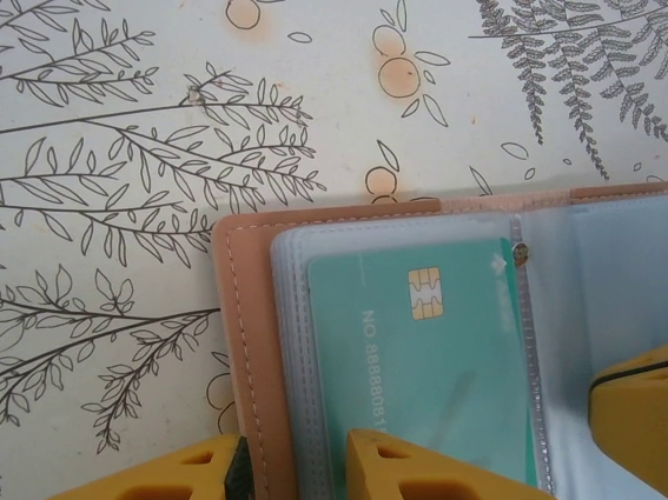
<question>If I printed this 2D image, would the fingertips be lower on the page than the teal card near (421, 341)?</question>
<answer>Yes</answer>
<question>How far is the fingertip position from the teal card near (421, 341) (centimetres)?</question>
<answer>Around 3.7 centimetres</answer>
